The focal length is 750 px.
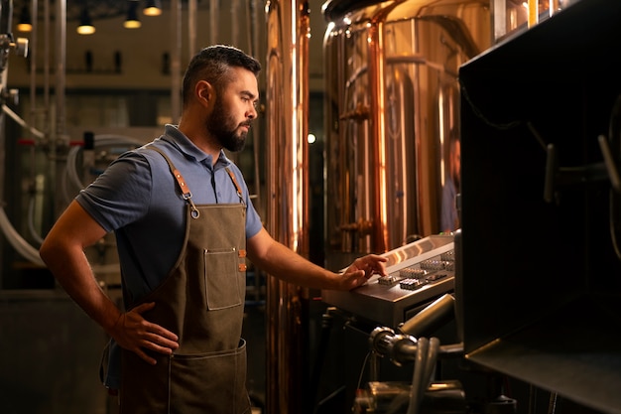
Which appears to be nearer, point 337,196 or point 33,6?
point 337,196

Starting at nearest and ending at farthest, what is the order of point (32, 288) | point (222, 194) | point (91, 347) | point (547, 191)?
point (547, 191) → point (222, 194) → point (91, 347) → point (32, 288)

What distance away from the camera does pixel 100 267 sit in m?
3.74

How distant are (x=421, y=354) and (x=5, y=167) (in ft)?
16.7

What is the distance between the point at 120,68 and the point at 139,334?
13.8 feet

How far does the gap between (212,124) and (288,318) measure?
0.92 meters

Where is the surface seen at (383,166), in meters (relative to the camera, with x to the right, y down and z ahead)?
(0.24, -0.13, 2.47)

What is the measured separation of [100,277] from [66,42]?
2.41 m

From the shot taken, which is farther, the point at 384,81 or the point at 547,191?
the point at 384,81

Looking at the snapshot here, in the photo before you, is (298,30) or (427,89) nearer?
(427,89)

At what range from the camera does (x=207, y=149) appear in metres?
2.07

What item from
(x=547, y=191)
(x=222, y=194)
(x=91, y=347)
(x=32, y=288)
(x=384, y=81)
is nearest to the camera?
(x=547, y=191)

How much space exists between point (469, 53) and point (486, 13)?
12cm

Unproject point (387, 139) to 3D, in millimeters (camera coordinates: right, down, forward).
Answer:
(251, -220, 2441)

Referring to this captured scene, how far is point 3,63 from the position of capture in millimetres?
3416

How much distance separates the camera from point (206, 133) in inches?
81.1

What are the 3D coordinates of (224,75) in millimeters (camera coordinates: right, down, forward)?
(-239, -365, 2080)

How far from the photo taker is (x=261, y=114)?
3.05 meters

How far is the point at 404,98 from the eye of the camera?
7.78ft

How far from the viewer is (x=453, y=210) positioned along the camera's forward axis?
228 cm

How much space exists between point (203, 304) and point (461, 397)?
0.98 metres

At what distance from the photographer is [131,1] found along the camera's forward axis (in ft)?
17.5

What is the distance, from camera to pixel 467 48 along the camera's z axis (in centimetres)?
224
